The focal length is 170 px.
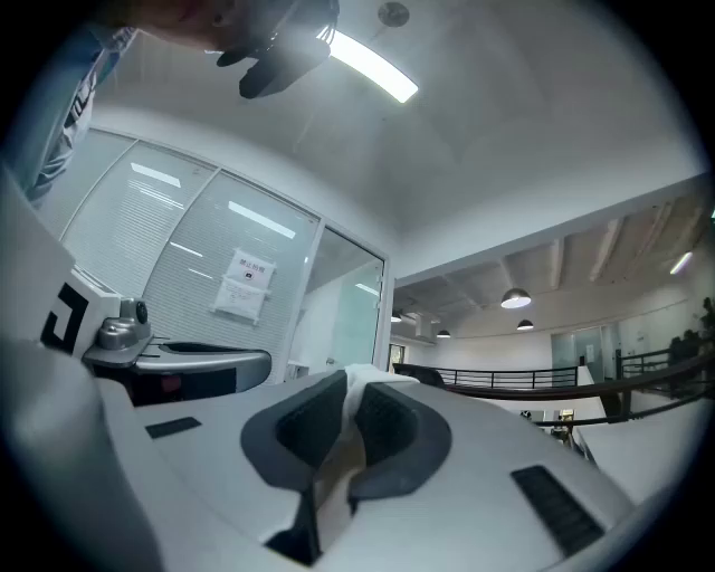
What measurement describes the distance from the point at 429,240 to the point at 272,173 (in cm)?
189.1

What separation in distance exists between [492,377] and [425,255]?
18.506 ft

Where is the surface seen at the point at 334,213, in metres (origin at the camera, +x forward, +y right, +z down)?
(1.751, -0.249, -0.772)

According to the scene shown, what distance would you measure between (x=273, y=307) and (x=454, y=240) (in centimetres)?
182.9

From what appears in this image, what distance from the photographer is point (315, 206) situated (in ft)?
5.338

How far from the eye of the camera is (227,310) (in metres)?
0.990

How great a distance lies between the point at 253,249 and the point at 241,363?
133.3cm

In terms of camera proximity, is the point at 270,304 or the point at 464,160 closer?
the point at 270,304

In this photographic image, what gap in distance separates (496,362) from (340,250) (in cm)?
603.8

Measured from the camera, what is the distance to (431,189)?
213.9 cm

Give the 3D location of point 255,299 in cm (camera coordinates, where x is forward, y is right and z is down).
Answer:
(111.9, -74.5, 11.2)

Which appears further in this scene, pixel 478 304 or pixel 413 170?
pixel 478 304

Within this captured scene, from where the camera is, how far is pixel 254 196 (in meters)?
1.261

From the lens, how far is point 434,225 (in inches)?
76.39

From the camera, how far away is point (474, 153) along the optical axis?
161.2 centimetres

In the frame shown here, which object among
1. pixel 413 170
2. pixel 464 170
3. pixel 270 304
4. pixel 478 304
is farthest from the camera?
pixel 478 304

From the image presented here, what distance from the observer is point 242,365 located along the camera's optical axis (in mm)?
112

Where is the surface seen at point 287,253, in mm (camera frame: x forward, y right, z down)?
(1350, -588, -266)

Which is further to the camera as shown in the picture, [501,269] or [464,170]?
[501,269]

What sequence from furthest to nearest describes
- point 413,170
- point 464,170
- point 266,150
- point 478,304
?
point 478,304 → point 413,170 → point 464,170 → point 266,150

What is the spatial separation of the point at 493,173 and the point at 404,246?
4.641 ft

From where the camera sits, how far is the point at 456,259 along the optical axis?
59.54 inches

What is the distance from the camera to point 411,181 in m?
2.319
